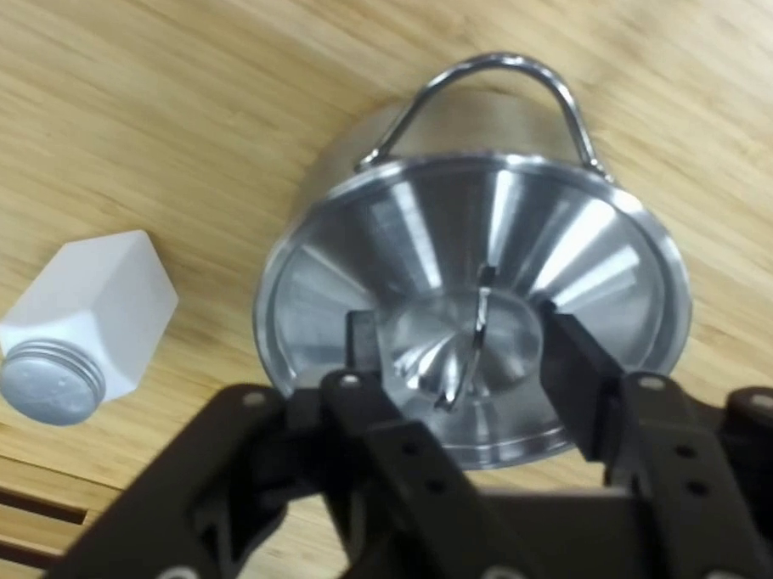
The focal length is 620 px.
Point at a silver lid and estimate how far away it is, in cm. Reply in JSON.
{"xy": [49, 376], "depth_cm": 18.7}
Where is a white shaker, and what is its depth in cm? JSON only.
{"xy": [83, 325], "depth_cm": 19.2}
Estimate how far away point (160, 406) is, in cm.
30.0
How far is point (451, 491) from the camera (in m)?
0.09
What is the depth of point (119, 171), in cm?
22.2
